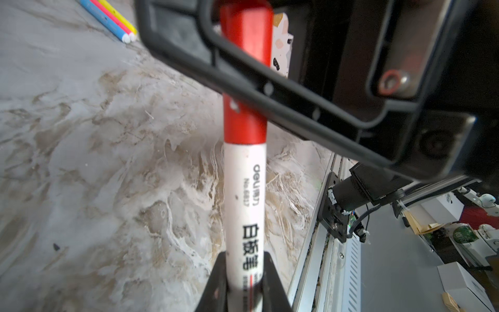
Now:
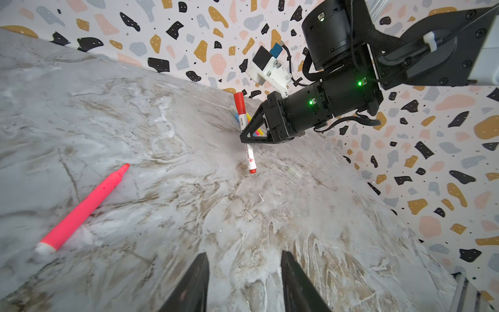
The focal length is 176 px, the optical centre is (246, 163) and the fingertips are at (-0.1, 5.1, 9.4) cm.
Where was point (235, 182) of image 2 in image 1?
[101, 100]
